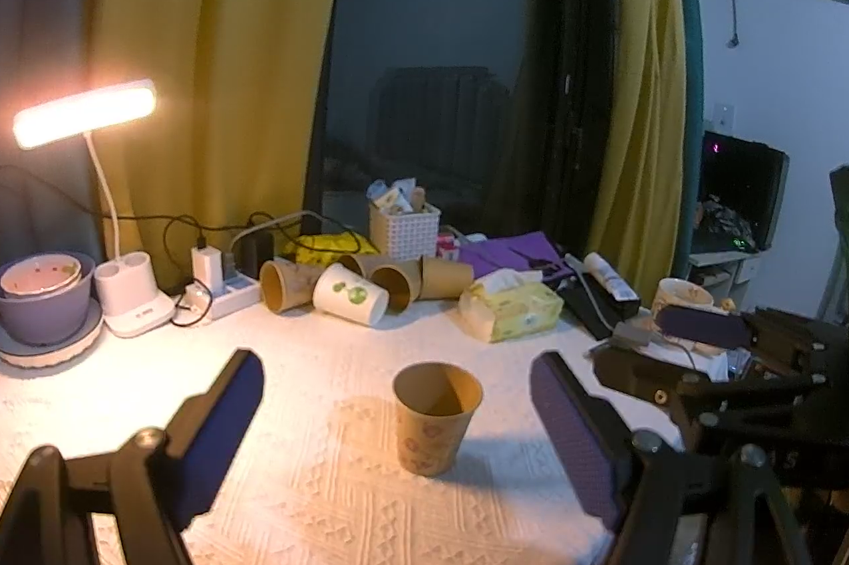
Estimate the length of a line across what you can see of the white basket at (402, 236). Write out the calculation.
Physical size ≈ 11.6 cm
Opposite edges: (369, 232), (438, 232)
Size in the image = 438 - 369 = 69 px
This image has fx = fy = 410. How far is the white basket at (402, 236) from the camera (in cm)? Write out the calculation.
Distance from the camera = focal length × physical size / size in the image = 410 × 11.6 / 69 = 68.9 cm
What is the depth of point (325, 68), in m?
0.646
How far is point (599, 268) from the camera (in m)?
0.619
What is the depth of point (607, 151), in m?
1.039
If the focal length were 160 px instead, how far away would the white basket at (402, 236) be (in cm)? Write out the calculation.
Distance from the camera = focal length × physical size / size in the image = 160 × 11.6 / 69 = 26.9 cm
